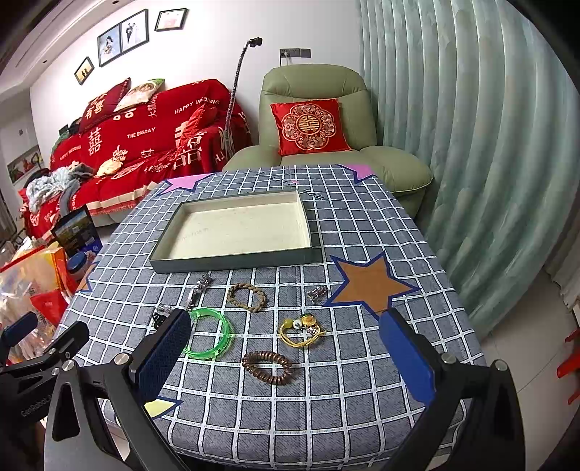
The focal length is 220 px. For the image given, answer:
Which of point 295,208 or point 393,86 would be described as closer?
point 295,208

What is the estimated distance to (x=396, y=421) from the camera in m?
0.171

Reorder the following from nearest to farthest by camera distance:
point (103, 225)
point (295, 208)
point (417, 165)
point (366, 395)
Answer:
1. point (366, 395)
2. point (295, 208)
3. point (417, 165)
4. point (103, 225)

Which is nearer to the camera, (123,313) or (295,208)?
(123,313)

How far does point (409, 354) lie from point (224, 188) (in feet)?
2.056

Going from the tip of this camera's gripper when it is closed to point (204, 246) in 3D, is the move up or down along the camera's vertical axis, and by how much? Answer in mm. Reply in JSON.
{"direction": "up", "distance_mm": 38}

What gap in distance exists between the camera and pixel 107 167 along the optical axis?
1353 millimetres

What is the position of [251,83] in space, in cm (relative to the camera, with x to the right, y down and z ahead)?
(-26.8, -135.5, 146.6)

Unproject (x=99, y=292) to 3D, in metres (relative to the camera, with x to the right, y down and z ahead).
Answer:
(-0.380, 0.091, 0.335)

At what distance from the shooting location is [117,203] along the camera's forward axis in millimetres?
1186

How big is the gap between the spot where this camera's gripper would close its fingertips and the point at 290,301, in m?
0.192

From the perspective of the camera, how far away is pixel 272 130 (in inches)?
48.84

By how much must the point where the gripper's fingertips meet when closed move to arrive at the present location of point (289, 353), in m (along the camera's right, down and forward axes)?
(0.006, 0.095, 0.126)

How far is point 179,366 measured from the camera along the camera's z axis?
24.0cm

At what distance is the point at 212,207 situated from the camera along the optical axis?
51.9 centimetres

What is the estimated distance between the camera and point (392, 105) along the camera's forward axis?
3.548 ft

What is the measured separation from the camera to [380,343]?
0.254 m

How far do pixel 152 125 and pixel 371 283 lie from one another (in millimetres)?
1960

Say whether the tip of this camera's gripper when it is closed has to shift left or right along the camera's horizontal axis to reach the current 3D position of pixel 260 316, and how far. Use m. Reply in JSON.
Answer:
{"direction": "left", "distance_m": 0.034}

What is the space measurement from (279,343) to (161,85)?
2.263 meters

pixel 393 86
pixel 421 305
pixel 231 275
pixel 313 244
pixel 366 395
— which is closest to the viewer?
pixel 366 395

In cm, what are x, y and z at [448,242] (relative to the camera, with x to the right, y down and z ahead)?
(72.0, -2.3, 78.1)

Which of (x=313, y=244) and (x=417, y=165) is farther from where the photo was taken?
(x=417, y=165)

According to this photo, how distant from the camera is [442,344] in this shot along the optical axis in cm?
23.4

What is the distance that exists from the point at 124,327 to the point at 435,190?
3.940 ft

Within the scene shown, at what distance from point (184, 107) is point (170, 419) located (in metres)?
1.897

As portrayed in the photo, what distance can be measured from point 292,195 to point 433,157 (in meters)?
0.821
